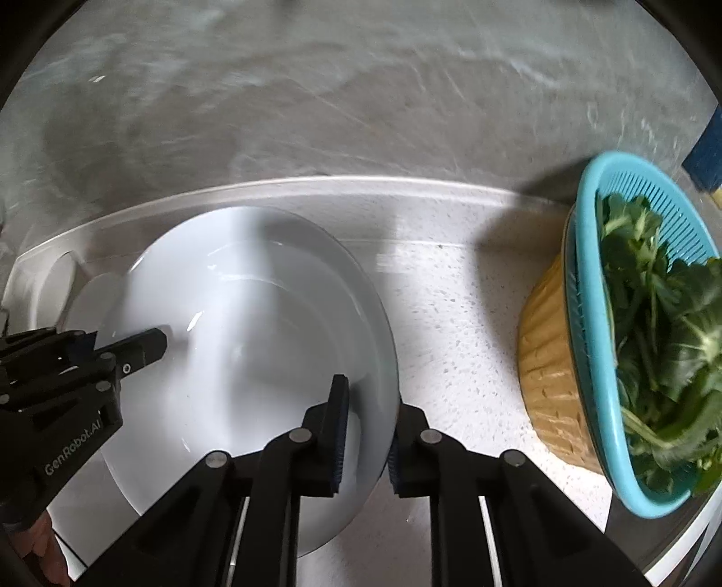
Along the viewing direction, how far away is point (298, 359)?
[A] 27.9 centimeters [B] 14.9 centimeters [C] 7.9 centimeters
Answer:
B
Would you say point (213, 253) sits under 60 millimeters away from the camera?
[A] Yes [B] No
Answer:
B
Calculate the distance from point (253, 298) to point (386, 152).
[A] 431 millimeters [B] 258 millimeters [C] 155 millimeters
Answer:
C
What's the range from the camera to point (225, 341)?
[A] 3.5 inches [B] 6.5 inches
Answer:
B
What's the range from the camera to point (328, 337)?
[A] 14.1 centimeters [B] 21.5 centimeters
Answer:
A
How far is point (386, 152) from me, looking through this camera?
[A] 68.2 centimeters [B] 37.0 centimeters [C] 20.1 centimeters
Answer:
C
